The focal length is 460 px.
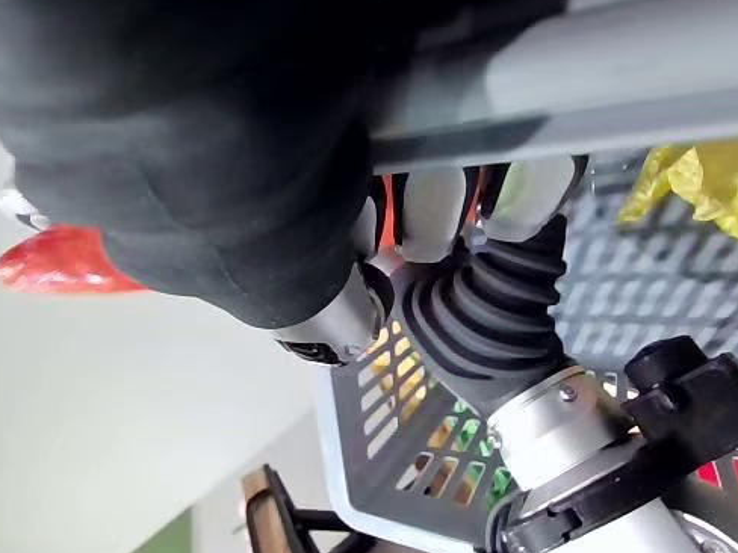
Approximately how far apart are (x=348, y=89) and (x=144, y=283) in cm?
4.3

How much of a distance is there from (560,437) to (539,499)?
23mm

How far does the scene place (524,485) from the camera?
16.9 cm

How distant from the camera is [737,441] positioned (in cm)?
14.3

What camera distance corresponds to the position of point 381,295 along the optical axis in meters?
0.113

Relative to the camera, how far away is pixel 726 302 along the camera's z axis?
331 millimetres

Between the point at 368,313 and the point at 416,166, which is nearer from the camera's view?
the point at 416,166

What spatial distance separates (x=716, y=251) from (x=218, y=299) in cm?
35.4

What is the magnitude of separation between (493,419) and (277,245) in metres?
0.144

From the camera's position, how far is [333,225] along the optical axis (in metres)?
0.068

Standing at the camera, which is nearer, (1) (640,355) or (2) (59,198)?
(2) (59,198)

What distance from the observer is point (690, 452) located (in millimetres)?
146

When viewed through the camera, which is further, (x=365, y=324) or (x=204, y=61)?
(x=365, y=324)

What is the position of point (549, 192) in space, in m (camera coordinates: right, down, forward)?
(0.040, -0.018, 0.103)

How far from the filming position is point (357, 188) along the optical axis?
0.225 feet

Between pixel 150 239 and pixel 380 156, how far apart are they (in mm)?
35

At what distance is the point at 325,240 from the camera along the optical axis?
6.9 centimetres

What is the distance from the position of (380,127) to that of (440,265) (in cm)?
11.0

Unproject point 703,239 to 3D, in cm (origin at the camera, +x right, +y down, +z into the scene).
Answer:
(22.3, -2.4, 31.5)

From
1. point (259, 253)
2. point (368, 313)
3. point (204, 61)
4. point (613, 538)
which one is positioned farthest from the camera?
point (613, 538)

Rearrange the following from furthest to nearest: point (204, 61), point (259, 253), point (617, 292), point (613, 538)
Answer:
point (617, 292), point (613, 538), point (259, 253), point (204, 61)

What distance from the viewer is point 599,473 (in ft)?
0.493

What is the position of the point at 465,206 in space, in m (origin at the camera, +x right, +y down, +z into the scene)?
(0.022, -0.016, 0.107)
